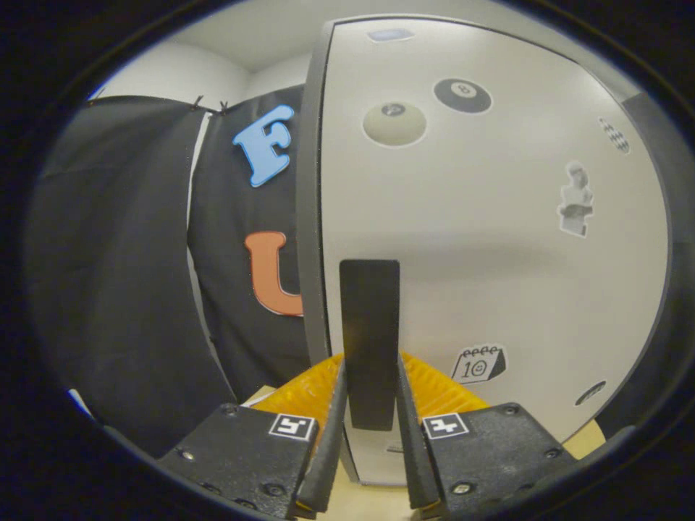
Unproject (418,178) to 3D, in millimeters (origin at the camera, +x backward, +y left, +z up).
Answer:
(-143, -47, 64)

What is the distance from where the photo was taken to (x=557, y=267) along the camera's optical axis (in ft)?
0.392

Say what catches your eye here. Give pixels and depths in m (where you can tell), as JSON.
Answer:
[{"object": "black upright handle", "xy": [369, 325]}, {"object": "white shoe cabinet door", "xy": [496, 239], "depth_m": 0.132}]

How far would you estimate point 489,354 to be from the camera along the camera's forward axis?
0.138 metres

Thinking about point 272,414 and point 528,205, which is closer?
point 272,414

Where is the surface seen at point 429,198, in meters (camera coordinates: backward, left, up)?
(-0.143, -0.054, 0.047)

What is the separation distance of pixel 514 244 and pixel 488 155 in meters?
0.076

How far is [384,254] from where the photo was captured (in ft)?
0.499

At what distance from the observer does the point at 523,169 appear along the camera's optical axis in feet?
0.397

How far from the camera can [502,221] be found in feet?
0.428

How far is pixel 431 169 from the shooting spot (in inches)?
5.53

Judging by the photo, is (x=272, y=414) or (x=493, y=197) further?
(x=493, y=197)

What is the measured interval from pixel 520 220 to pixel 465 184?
4.9cm

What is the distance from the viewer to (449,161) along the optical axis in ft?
0.448

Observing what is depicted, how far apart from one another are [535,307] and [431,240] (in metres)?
0.101

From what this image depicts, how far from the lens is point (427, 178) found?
142 millimetres

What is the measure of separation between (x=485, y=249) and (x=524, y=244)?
3.2 centimetres
